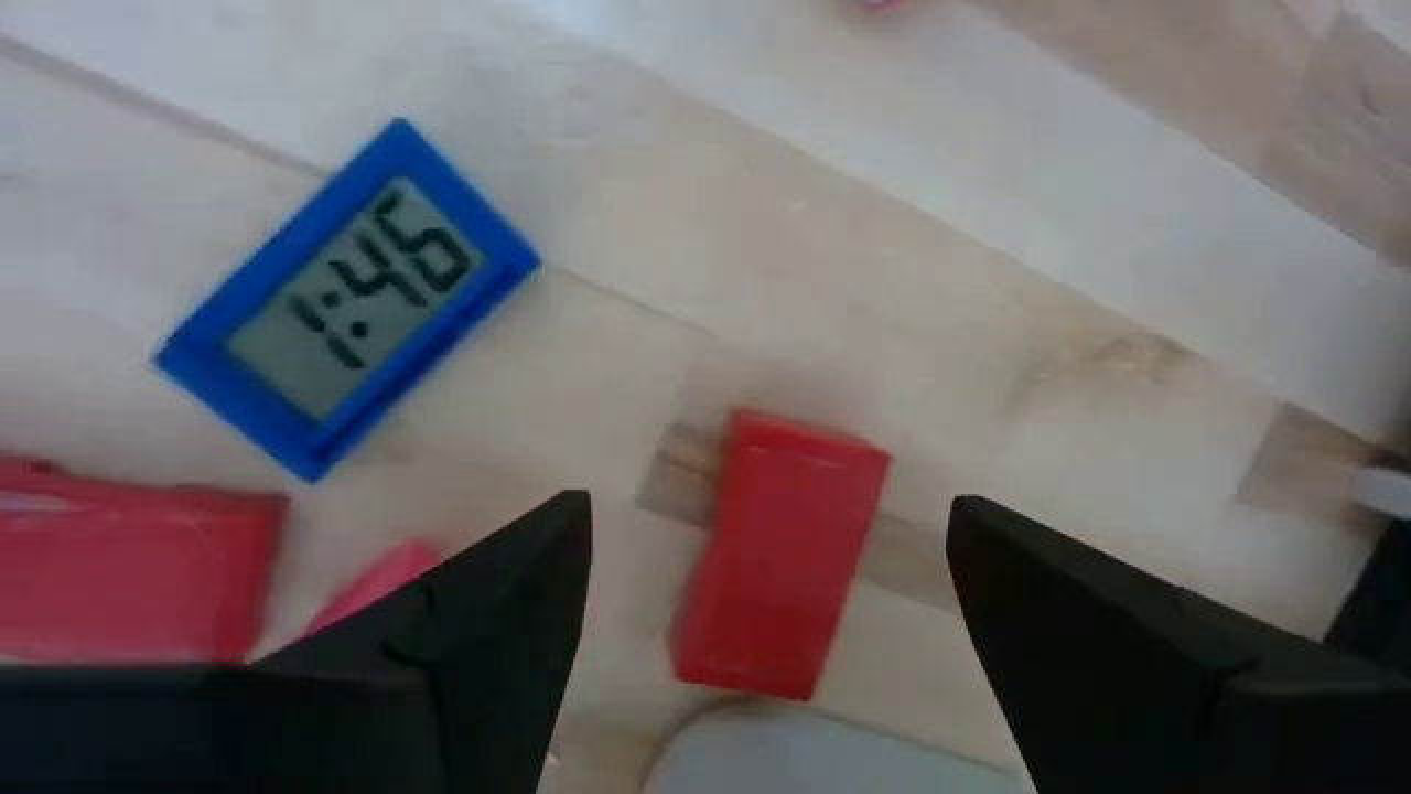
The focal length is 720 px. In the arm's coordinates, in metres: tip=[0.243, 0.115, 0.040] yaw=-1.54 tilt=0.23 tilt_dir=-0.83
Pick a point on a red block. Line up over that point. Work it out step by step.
Red block: pixel (779, 548)
Going straight down, the gripper lands at: (720, 446)
Gap right in the image ≈ 0.011 m
Gap up in the image ≈ -0.021 m
Image right, in the arm's axes = (cos(yaw), sin(yaw)) = (cos(-1.54), sin(-1.54)) = (0.031, -1.000)
Image up, in the arm's axes = (-sin(yaw), cos(yaw)) = (1.000, 0.031)
Move = gap right × image right + gap up × image up = 0.011 × (0.031, -1.000) + (-0.021) × (1.000, 0.031) = (-0.021, -0.012) m
Goal = tip + move = (0.243, 0.115) + (-0.021, -0.012) = (0.222, 0.103) m
Length of the move = √((-0.021)² + (-0.012)²) = 0.024 m
Already lined up (within 0.02 m)? 0.024 ≥ 0.02, so no
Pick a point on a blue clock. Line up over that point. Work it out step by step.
Blue clock: pixel (347, 296)
Going straight down, the gripper lands at: (720, 446)
Gap right in the image ≈ -0.070 m
Gap up in the image ≈ 0.031 m
Image right, in the arm's axes = (cos(yaw), sin(yaw)) = (cos(-1.54), sin(-1.54)) = (0.031, -1.000)
Image up, in the arm's axes = (-sin(yaw), cos(yaw)) = (1.000, 0.031)
Move = gap right × image right + gap up × image up = -0.070 × (0.031, -1.000) + 0.031 × (1.000, 0.031) = (0.029, 0.071) m
Goal = tip + move = (0.243, 0.115) + (0.029, 0.071) = (0.272, 0.186) m
Length of the move = √(0.029² + 0.071²) = 0.077 m
Already lined up (within 0.02 m)? 0.077 ≥ 0.02, so no
